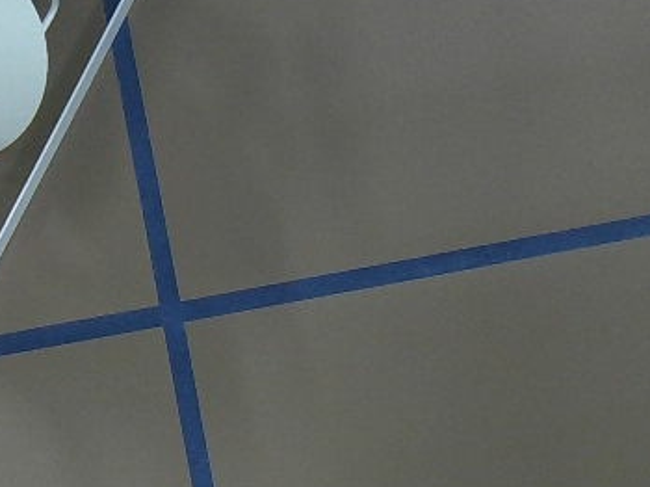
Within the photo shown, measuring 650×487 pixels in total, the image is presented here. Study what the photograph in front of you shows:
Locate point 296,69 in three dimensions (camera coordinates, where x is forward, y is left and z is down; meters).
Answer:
(0.401, 0.014, -0.078)

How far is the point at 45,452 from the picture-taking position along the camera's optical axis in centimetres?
37.1

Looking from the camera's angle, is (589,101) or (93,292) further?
(589,101)

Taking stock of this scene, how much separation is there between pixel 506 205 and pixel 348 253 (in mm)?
74

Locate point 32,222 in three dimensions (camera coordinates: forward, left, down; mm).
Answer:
(381, 132, -10)

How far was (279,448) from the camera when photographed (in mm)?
383

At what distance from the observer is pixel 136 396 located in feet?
1.241

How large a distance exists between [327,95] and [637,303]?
0.553 ft

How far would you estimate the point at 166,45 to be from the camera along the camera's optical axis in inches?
15.55

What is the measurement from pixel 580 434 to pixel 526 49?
0.175m

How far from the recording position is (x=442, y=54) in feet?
1.340

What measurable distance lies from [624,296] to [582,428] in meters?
0.063

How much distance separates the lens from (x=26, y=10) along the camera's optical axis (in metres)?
0.270

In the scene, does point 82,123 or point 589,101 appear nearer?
point 82,123

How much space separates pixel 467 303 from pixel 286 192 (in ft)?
0.314

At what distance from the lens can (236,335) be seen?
0.386m

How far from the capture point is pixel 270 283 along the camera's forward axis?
390 millimetres

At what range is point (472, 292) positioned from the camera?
40.0cm

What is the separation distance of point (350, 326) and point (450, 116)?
0.105 metres

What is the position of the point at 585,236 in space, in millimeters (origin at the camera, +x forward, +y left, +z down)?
(408, -117, -2)
